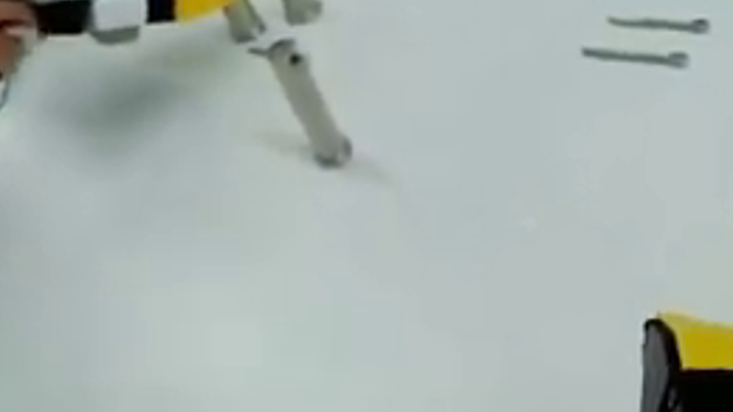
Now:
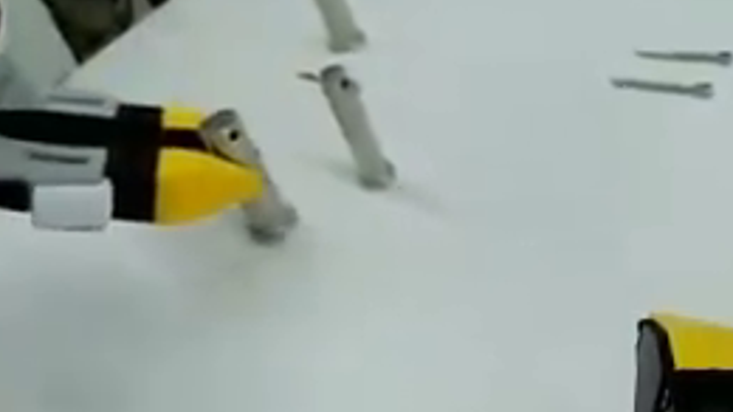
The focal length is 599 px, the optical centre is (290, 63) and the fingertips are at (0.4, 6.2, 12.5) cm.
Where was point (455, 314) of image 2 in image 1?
[418, 298]
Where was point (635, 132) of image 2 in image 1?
[604, 104]
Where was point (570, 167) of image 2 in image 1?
[537, 141]
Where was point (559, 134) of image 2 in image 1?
[524, 106]
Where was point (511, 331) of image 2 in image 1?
[478, 316]
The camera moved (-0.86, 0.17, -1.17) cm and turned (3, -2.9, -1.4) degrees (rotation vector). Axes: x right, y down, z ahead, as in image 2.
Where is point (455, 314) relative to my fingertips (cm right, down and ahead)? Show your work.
In image 1: (418, 298)
Lens distortion: too large to triangulate
Estimated depth ≈ 20.0 cm
Right of the camera ≈ 6.0 cm
Down from the camera ≈ 9.2 cm
From the fingertips = (right, down, depth) - fingertips = (6.0, 9.2, 20.0) - (0.4, 6.2, 12.5) = (5.6, 3.0, 7.5) cm
Would closing now pinch that exact spot? no
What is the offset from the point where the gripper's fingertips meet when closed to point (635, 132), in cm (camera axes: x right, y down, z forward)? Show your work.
In image 1: (604, 104)
Lens distortion: too large to triangulate
Estimated depth ≈ 23.2 cm
Right of the camera ≈ 15.2 cm
Down from the camera ≈ 3.1 cm
From the fingertips = (right, down, depth) - fingertips = (15.2, 3.1, 23.2) - (0.4, 6.2, 12.5) = (14.8, -3.1, 10.7) cm
Would closing now pinch that exact spot? no
